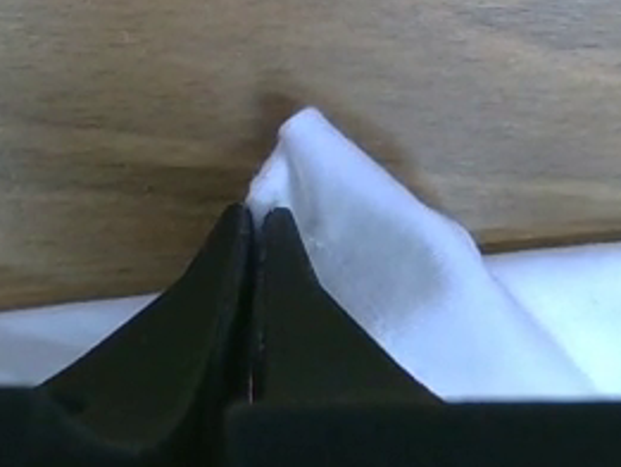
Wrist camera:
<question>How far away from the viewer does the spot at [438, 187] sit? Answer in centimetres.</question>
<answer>16.4 cm</answer>
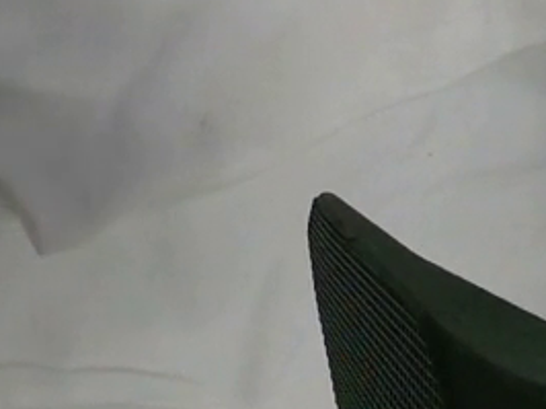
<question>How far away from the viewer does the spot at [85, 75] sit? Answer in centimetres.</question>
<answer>18.1 cm</answer>
